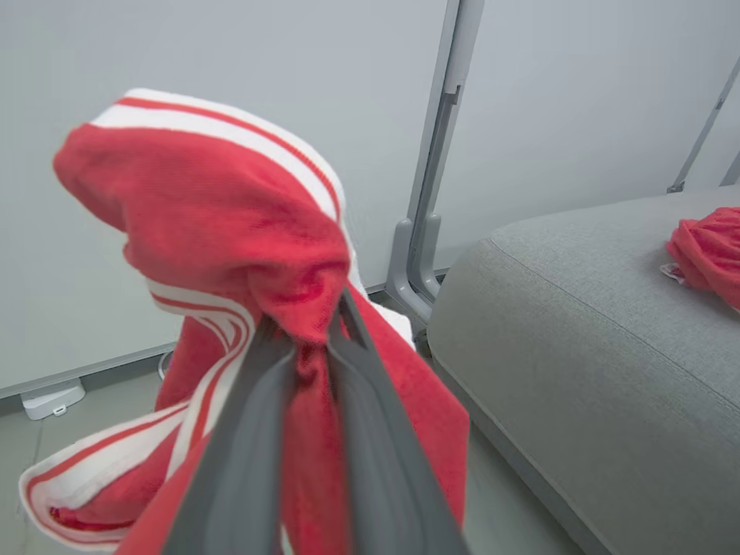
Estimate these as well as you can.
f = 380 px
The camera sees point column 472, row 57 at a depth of 0.69 meters.
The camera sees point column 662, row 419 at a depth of 0.39 meters.
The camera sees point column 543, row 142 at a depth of 0.92 meters.
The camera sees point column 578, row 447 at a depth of 0.46 meters.
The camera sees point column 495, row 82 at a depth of 0.75 meters.
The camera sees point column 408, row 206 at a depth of 0.81 meters.
